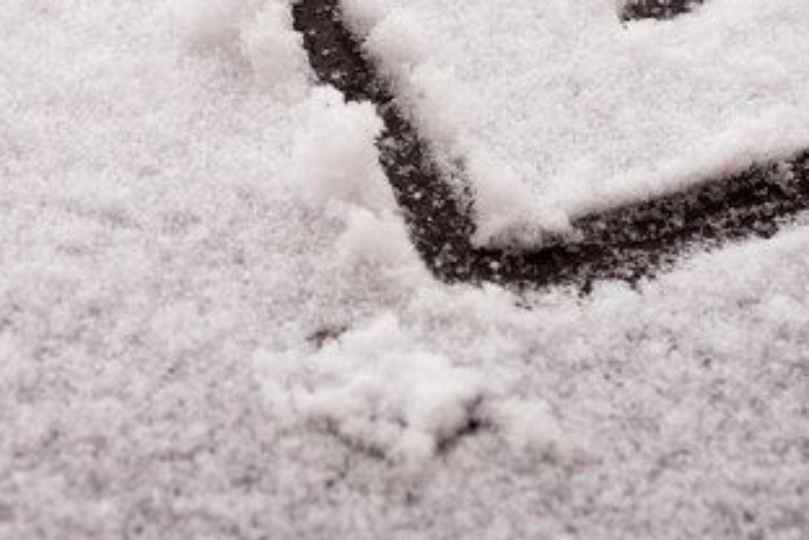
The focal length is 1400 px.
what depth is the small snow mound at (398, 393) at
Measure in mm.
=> about 342 millimeters
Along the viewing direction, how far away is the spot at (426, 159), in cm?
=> about 39.4 centimeters
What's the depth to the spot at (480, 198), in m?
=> about 0.381 meters
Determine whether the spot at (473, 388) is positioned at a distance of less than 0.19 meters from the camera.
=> no
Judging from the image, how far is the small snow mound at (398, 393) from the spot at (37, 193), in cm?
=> about 11.5 centimeters
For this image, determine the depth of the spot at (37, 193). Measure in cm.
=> about 38.1 centimeters
